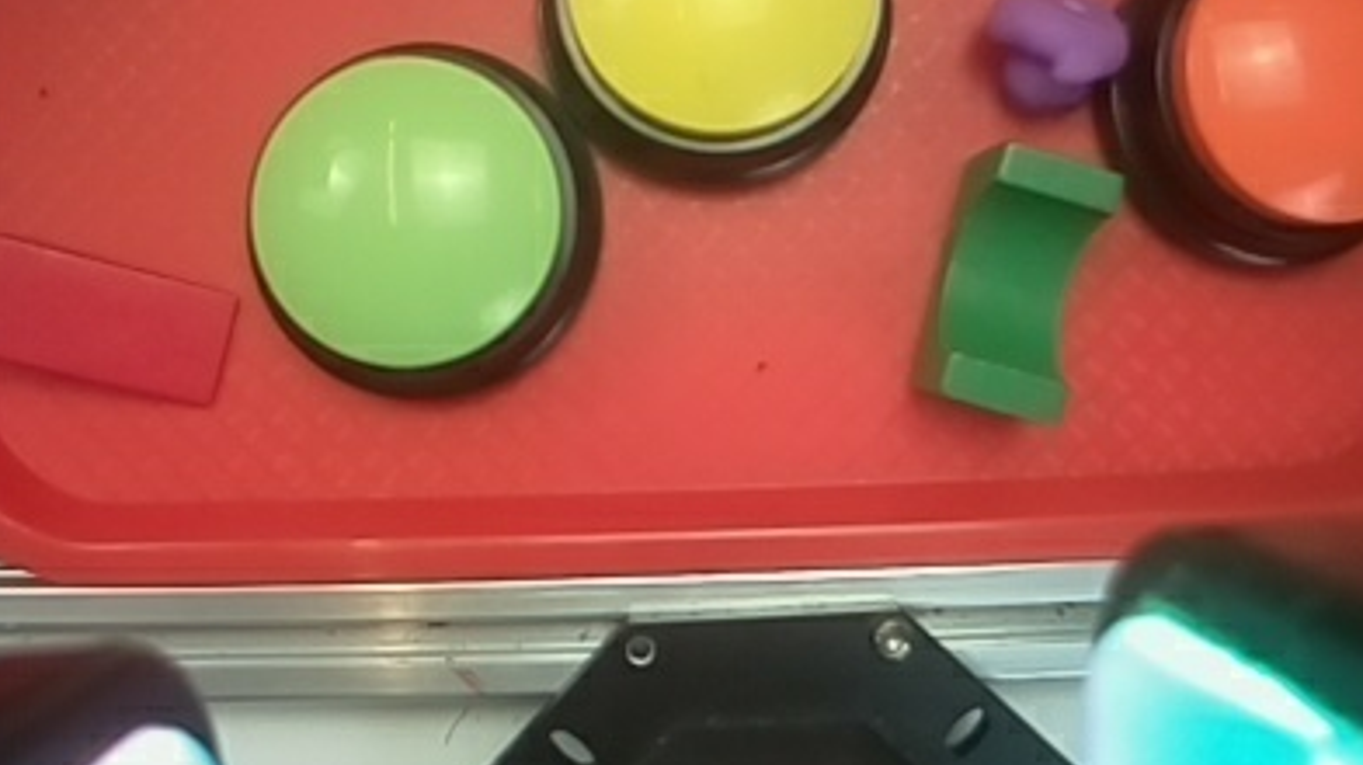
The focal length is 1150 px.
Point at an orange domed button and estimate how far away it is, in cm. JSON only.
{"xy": [1312, 88], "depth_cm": 25.9}
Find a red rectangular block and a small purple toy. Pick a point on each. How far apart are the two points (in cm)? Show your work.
Red rectangular block: at (102, 318), depth ≈ 28.6 cm
Small purple toy: at (1044, 43), depth ≈ 26.8 cm
Offset across the image ≈ 24.0 cm
Depth offset = 28.6 - 26.8 = 1.8 cm
Distance = sqrt(offset across the image^2 + depth offset^2) = sqrt(24.0^2 + 1.8^2) = 24.1 cm
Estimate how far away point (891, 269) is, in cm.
29.2
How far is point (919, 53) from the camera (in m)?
0.29
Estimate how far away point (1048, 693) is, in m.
0.28
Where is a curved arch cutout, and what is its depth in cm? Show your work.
Position in the image: (1010, 279)
Opposite edges: (982, 412), (1053, 153)
Span in pixels = sqrt((1053 - 982)^2 + (412 - 153)^2) = 269 px
Physical span ≈ 6.2 cm
Depth = focal length * physical span / span in pixels = 1150 * 6.2 / 269 = 26.5 cm
